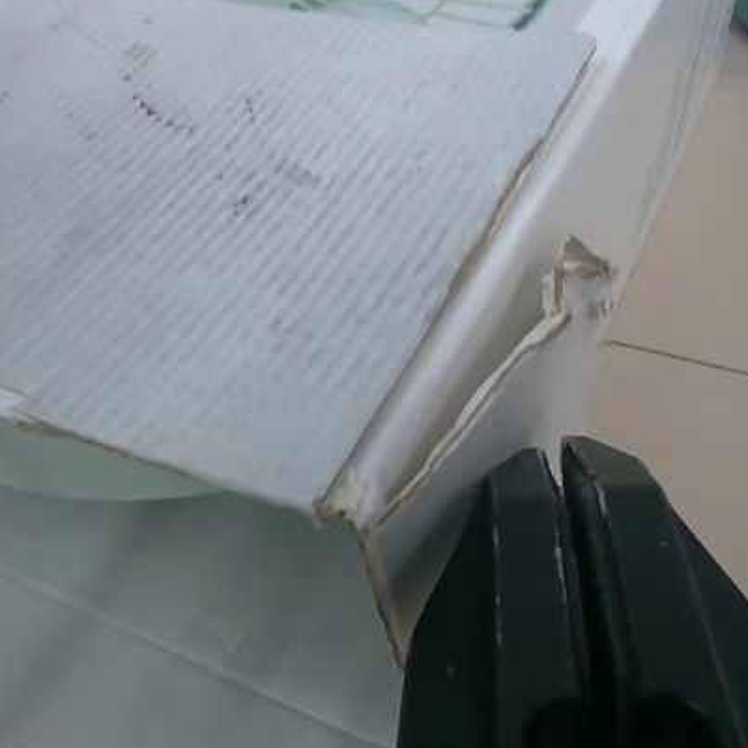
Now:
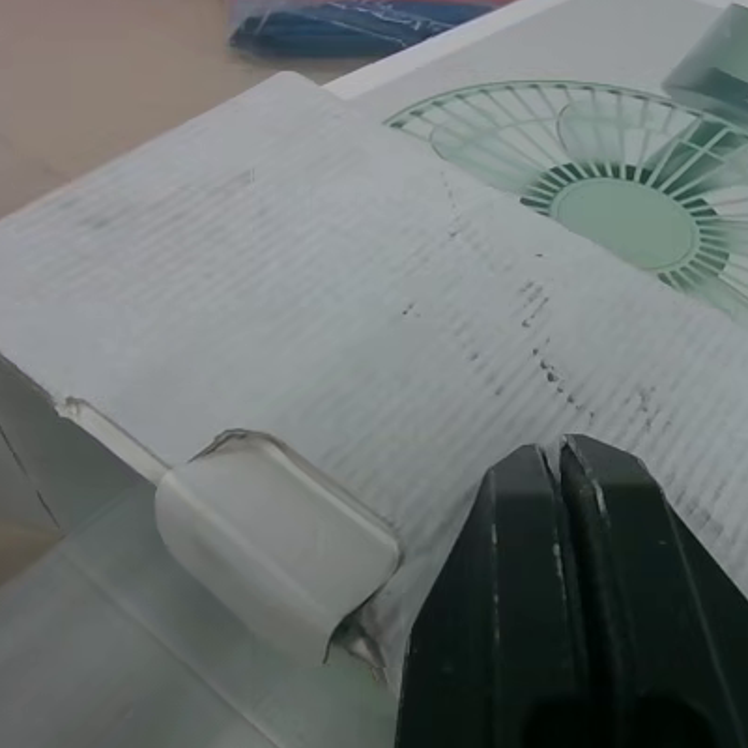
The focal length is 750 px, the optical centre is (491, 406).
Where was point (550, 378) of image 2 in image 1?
[149, 113]
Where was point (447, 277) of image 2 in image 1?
[48, 61]
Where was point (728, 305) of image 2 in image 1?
[356, 10]
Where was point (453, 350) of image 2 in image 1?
[46, 116]
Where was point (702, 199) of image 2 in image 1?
out of view
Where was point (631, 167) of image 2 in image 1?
out of view
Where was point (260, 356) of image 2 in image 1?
out of view
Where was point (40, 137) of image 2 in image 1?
out of view
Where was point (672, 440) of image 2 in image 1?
[275, 125]
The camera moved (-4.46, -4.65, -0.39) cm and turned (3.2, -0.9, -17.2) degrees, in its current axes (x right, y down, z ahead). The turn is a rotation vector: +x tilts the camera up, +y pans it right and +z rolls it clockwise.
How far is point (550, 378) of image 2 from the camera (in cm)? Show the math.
In image 1: (149, 113)
Lens distortion: small
With the camera's turn undone = (149, 113) rotated by (-3.2, 0.9, 17.2) degrees = (263, 78)
Parallax in y = 78 - 378 = -300 px
Pixels from centre = 78 - 406 = -328 px
Depth = (focal length * move down - pixels from centre * move ahead) / parallax = (750 * (-4.65) - (-328) * (-0.39)) / (-300) = (-3487.5 - 127.92) / (-300) = -3615.42 / (-300) = 12.1 cm
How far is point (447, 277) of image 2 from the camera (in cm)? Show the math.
In image 1: (48, 61)
Lens distortion: small
With the camera's turn undone = (48, 61) rotated by (-3.2, 0.9, 17.2) degrees = (186, 4)
Parallax in y = 4 - 277 = -273 px
Pixels from centre = 4 - 406 = -402 px
Depth = (focal length * move down - pixels from centre * move ahead) / parallax = (750 * (-4.65) - (-402) * (-0.39)) / (-273) = (-3487.5 - 156.78) / (-273) = -3644.28 / (-273) = 13.3 cm
